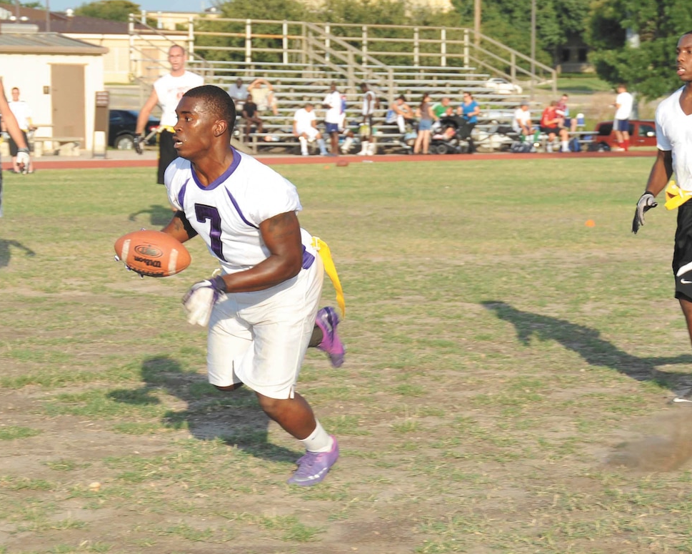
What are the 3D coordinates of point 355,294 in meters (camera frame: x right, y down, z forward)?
(0.08, 0.14, 9.47)

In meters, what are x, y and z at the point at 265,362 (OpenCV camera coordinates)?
(-0.32, 0.34, 4.79)

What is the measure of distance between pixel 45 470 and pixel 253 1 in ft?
142

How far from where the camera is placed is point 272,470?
5169 mm

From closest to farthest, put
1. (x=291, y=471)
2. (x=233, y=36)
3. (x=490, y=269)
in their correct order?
(x=291, y=471)
(x=490, y=269)
(x=233, y=36)

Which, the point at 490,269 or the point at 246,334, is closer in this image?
the point at 246,334

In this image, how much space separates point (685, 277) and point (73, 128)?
28.8 metres

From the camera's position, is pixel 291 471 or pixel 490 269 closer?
pixel 291 471

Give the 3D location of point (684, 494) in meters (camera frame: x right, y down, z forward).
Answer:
(1.38, 0.88, 4.84)

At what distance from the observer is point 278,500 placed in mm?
4803

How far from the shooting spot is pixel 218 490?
490cm

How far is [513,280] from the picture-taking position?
10135 mm

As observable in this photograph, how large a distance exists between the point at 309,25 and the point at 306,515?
3591 cm

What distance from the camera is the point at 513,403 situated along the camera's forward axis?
6283 millimetres

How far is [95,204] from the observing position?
1656 centimetres

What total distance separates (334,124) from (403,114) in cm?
348

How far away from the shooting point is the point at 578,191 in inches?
751

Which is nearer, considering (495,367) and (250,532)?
(250,532)

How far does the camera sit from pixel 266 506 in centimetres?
472

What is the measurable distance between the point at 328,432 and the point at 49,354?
2.48 m

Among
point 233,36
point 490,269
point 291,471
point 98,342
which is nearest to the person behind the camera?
point 291,471

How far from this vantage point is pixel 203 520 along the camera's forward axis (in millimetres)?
4546

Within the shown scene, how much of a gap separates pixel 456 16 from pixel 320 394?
1854 inches
